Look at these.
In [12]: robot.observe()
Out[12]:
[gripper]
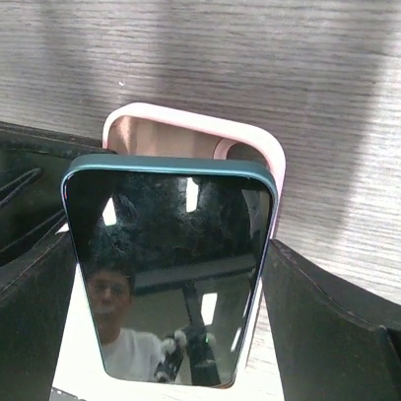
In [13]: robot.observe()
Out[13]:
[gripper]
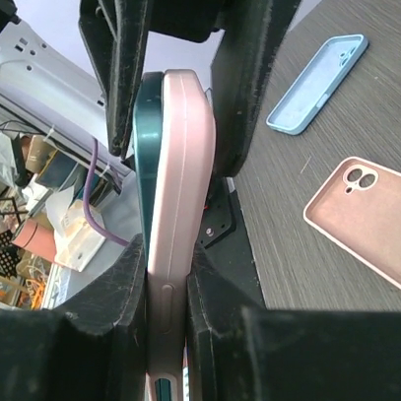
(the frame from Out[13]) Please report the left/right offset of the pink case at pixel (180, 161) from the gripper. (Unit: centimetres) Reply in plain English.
Centering the tool tip on the pink case at pixel (180, 161) calls for a sideways translation of 0.4 cm to the right.
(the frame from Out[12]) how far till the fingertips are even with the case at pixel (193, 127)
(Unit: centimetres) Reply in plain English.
Along where the gripper points, the separation between its tips and the case at pixel (193, 127) is 3.8 cm.
